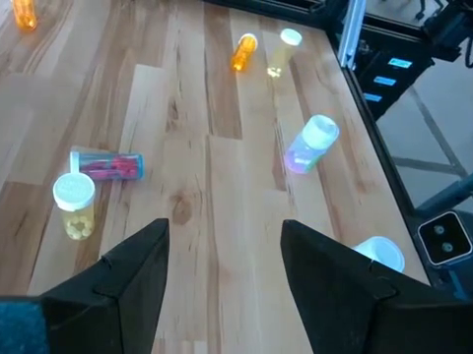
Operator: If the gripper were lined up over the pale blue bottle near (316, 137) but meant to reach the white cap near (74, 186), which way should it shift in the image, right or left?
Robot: left
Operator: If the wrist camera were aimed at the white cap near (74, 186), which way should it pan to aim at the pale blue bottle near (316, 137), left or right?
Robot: right
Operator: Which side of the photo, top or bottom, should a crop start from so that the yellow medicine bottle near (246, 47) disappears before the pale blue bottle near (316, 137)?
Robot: top
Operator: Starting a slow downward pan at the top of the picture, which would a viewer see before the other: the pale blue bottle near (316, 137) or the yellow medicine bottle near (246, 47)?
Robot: the yellow medicine bottle
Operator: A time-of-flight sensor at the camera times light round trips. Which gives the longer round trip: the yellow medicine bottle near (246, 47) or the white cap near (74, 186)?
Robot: the yellow medicine bottle
